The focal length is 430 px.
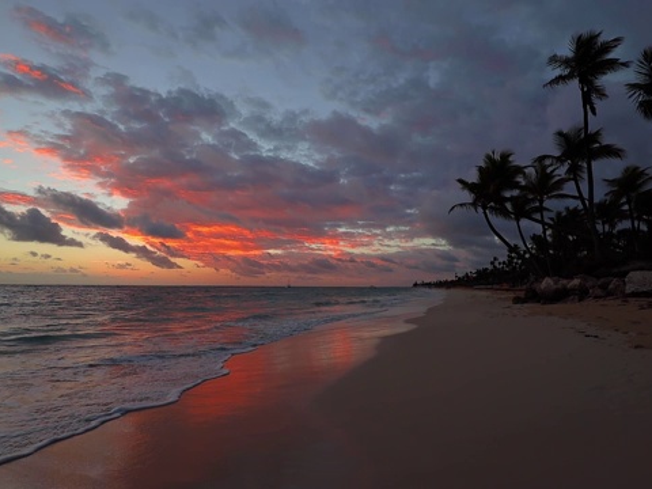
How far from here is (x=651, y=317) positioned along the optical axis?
1052 cm

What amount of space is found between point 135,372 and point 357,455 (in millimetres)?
6139

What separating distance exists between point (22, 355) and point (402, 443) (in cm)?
1108

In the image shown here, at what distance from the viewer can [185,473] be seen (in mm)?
3390

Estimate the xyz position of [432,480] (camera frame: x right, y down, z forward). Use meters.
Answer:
(0.72, 1.59, 2.84)

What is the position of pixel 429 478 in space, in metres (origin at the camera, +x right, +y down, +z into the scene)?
(0.71, 1.59, 2.86)

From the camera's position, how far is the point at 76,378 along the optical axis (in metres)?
7.73

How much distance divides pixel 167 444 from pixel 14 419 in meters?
2.55

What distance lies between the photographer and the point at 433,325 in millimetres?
14498

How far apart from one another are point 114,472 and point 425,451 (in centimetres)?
252

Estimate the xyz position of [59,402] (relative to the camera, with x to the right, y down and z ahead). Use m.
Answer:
(-3.64, 2.17, 6.00)

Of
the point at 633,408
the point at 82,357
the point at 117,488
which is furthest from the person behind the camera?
the point at 82,357

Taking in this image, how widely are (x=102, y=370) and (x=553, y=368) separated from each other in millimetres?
8031

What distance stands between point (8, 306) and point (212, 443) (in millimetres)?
38827

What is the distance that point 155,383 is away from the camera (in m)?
7.08

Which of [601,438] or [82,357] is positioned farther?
[82,357]

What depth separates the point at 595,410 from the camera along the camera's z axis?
3913 mm

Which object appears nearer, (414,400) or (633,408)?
(633,408)

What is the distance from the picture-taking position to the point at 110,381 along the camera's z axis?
742cm

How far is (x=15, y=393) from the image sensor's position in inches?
263

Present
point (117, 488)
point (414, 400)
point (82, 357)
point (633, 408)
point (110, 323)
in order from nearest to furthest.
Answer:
point (117, 488) < point (633, 408) < point (414, 400) < point (82, 357) < point (110, 323)

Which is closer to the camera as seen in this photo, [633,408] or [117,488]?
[117,488]

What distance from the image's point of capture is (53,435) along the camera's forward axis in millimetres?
4557
